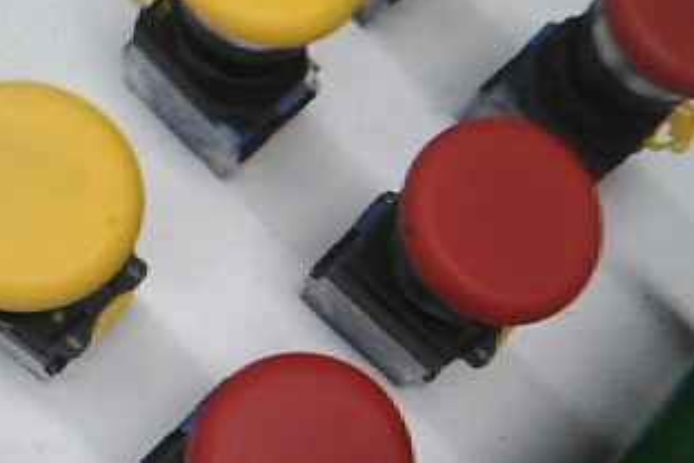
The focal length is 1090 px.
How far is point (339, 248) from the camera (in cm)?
24.8
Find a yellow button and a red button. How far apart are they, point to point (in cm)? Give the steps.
Yellow button: at (21, 181), depth ≈ 17.6 cm
Red button: at (299, 448), depth ≈ 17.8 cm
Gap across the image ≈ 6.2 cm
Depth gap = 17.8 − 17.6 = 0.2 cm
Straight-line distance = √(gap across the image² + depth gap²) = √(6.2² + 0.2²) = 6.2 cm
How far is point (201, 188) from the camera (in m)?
0.260
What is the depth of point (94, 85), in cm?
26.0
